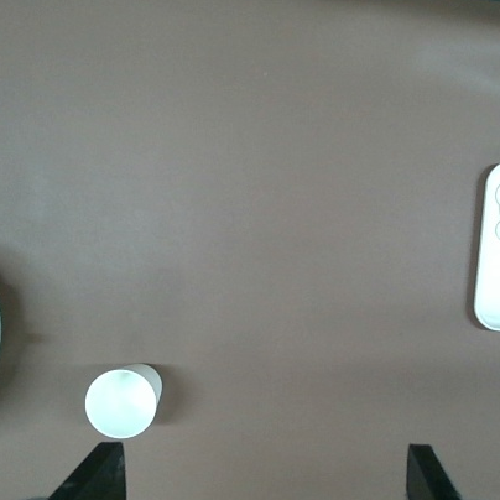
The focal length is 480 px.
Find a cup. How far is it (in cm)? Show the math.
Position in the image: (123, 397)
Edge pixels: (86, 401), (157, 401)
Apparent size = 157 − 86 = 71 px
Physical size ≈ 8.1 cm
Distance from the camera = focal length × physical size / apparent size = 480 × 8.1 / 71 = 54.8 cm
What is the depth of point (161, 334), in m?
0.607
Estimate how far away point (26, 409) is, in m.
0.599
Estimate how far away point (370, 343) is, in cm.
62.7
